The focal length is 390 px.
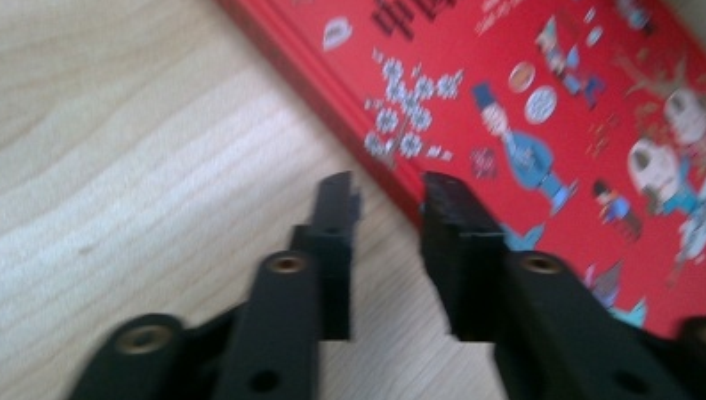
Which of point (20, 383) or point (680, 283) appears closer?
point (20, 383)

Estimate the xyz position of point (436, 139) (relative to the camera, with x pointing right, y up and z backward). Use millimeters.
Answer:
(26, 19, -121)

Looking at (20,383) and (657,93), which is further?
(657,93)

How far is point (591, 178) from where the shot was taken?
0.138 metres

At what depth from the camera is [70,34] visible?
0.103m

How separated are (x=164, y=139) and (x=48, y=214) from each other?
3.2 cm

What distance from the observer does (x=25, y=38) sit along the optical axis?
3.90 inches

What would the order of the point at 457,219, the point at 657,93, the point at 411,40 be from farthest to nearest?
the point at 657,93
the point at 411,40
the point at 457,219

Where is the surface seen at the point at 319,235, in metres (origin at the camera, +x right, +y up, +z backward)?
(-0.006, -0.007, -0.072)

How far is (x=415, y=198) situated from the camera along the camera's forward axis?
0.357ft

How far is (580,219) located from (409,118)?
70 mm

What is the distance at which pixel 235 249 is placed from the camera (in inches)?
4.09

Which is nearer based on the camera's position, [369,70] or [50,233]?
[50,233]

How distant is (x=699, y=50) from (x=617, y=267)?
0.421 feet

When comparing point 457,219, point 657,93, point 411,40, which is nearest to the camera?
point 457,219

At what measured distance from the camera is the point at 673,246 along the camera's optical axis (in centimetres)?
14.4

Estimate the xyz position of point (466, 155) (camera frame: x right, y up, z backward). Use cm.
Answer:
(3.6, 1.4, -12.3)

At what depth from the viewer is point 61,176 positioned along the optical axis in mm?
94

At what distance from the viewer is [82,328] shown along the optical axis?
88 millimetres

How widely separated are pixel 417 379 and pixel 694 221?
0.129 metres

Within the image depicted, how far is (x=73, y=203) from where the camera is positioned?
94mm

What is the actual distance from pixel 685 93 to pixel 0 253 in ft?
0.813
